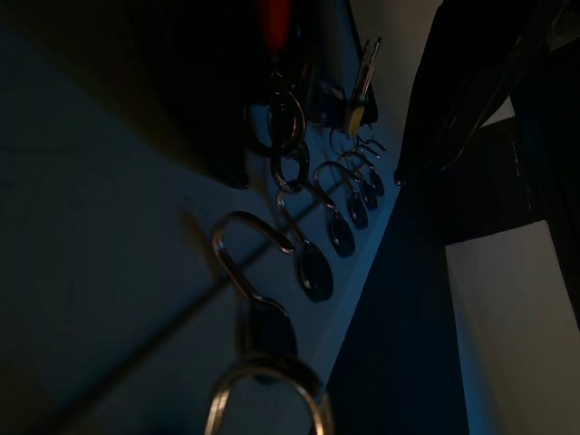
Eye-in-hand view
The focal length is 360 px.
Prompt: I need the actual distance from the point at x=149, y=340 to the point at x=49, y=154, not the on-screen one. Measure in millimeters.
Response: 40 millimeters

Prompt: How far is the point at x=328, y=310 away from the point at x=54, y=62? Measure in millimeters.
Response: 118 millimeters

Prompt: Range to the point at x=101, y=392? Measure in millimeters.
Response: 62 millimeters

